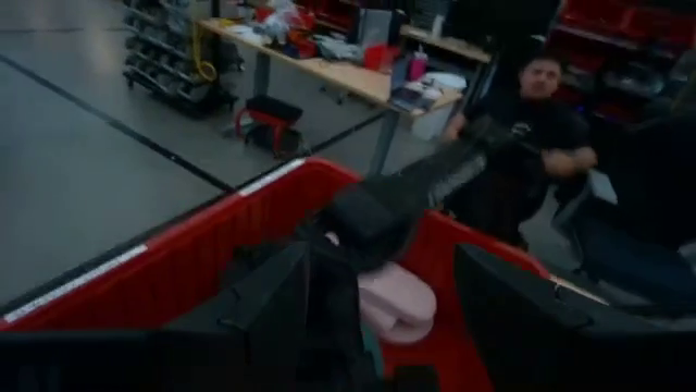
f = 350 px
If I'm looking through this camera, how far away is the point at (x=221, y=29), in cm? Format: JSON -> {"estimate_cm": 241.8}
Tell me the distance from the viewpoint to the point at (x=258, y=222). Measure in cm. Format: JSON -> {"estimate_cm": 55.0}
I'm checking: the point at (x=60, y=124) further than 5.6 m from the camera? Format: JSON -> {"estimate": false}
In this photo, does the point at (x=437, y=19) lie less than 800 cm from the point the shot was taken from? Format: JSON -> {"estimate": true}
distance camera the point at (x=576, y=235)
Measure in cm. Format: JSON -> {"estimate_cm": 179.1}
